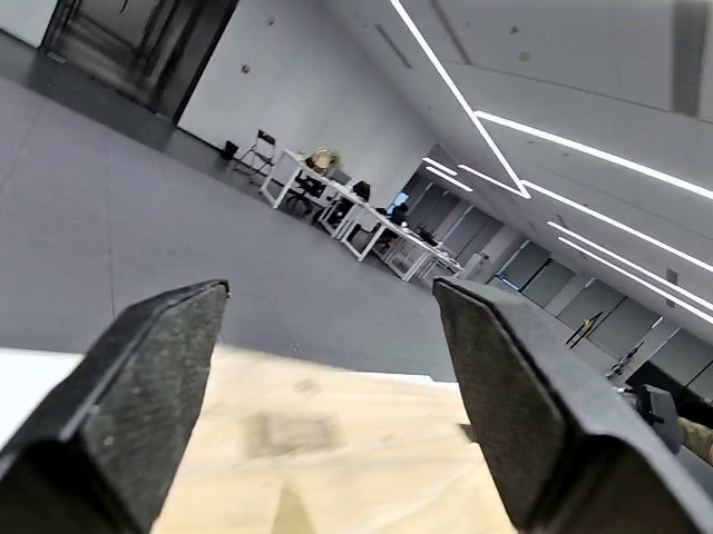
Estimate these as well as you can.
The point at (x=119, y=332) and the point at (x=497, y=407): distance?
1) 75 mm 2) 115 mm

1) 75 mm

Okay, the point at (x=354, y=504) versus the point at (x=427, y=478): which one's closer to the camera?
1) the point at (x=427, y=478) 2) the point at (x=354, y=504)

2) the point at (x=354, y=504)

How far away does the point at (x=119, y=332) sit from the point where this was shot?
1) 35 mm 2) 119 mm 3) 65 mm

3) 65 mm

